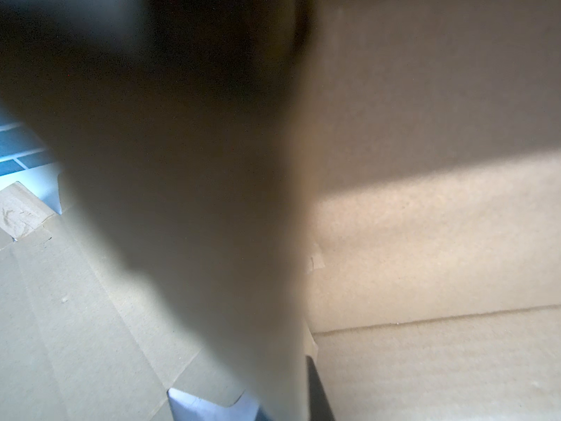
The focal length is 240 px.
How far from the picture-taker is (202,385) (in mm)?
150

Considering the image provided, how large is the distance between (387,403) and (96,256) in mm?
284

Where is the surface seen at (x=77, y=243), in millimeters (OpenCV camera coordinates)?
(-222, 35, 269)

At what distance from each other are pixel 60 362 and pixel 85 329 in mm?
24

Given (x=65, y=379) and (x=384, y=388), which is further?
(x=65, y=379)

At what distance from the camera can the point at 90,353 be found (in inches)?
7.12

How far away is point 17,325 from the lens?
0.213 metres

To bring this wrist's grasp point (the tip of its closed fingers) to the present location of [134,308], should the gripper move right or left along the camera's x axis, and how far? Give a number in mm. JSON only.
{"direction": "left", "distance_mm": 126}

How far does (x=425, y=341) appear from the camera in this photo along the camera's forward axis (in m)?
0.137

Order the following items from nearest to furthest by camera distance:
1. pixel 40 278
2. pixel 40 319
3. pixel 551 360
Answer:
pixel 551 360, pixel 40 319, pixel 40 278

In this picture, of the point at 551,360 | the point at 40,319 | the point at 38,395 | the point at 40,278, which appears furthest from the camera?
the point at 40,278

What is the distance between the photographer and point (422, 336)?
13.8cm

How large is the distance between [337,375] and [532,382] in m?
0.107

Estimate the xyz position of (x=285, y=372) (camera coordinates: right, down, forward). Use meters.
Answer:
(0.002, 0.055, 0.082)

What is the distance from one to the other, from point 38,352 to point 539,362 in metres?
0.352

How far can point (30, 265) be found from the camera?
0.261 metres

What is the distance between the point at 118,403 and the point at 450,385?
8.27 inches

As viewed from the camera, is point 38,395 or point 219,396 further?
point 38,395

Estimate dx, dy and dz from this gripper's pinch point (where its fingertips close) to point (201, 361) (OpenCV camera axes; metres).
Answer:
(-0.059, 0.041, 0.071)

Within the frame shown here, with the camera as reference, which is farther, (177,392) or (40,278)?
(40,278)

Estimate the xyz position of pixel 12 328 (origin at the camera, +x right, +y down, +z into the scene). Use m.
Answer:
(-0.235, 0.097, 0.212)

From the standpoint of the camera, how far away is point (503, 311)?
134 millimetres

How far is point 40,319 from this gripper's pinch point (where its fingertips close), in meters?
0.249

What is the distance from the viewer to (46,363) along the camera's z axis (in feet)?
0.601

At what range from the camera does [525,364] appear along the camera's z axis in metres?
0.122
